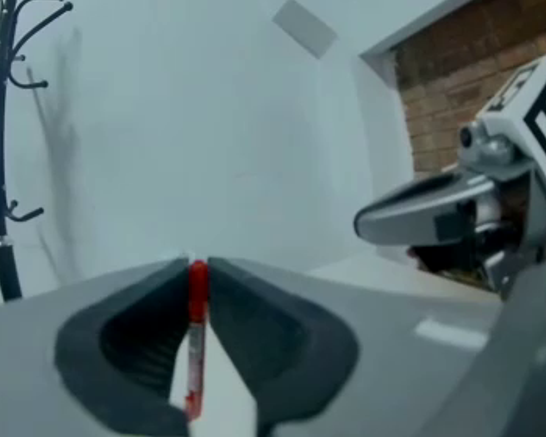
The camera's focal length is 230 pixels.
[INFO] point column 208, row 13 depth value (cm): 57.0
[INFO] measured depth of point column 251, row 166 (cm): 72.5
[INFO] point column 58, row 120 distance to camera (cm): 43.6
[INFO] point column 75, row 253 camera depth (cm): 53.7
